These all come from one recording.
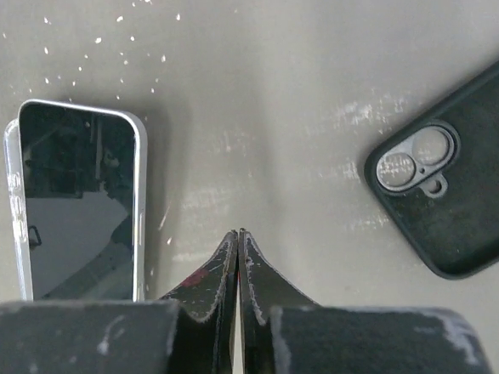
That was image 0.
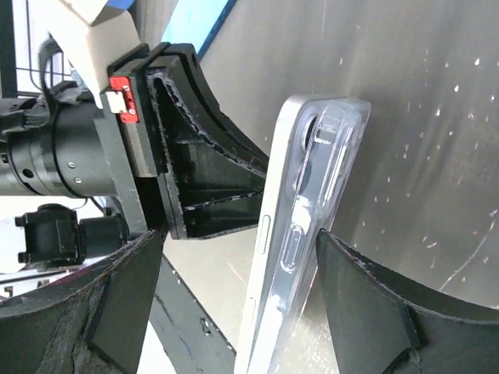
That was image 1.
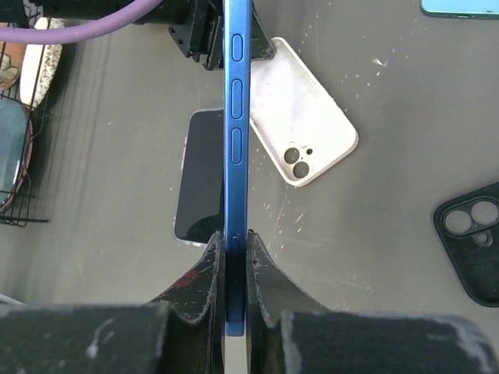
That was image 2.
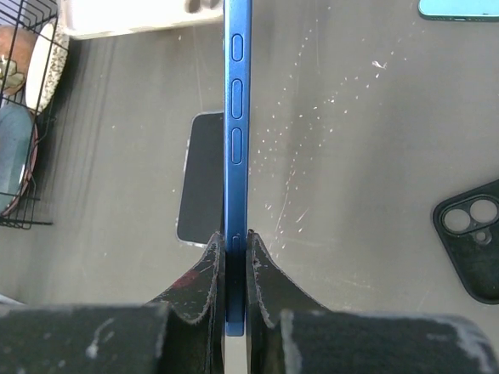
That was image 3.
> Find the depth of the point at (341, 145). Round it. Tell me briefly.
30 centimeters, roughly.
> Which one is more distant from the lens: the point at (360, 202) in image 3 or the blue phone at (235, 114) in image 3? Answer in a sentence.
The point at (360, 202) in image 3 is the more distant one.
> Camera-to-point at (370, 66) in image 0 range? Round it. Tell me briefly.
Roughly 16 centimeters from the viewpoint.
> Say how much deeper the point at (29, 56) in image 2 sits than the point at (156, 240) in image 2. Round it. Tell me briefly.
Around 17 centimeters, I think.
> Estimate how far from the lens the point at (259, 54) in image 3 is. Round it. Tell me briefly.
Maybe 37 centimeters.
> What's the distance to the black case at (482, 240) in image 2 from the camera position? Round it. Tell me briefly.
Approximately 23 centimeters.
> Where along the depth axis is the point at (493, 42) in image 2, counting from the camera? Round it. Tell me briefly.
Depth: 25 centimeters.
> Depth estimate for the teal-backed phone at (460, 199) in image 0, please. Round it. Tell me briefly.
It's 16 centimeters away.
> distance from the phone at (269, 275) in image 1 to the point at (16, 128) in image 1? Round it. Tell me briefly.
I get 15 centimeters.
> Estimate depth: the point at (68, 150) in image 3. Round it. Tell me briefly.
Maybe 55 centimeters.
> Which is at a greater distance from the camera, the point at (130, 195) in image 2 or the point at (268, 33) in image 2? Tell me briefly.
The point at (130, 195) in image 2 is farther.
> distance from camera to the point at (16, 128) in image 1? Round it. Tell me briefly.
About 17 centimeters.
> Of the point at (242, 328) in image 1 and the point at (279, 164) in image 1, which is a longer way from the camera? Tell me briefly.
The farther one is the point at (242, 328) in image 1.
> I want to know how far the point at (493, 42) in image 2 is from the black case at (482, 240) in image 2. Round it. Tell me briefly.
My estimate is 15 centimeters.
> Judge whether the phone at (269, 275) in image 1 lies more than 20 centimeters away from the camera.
No
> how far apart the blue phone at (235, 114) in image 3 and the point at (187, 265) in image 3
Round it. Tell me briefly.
My estimate is 29 centimeters.
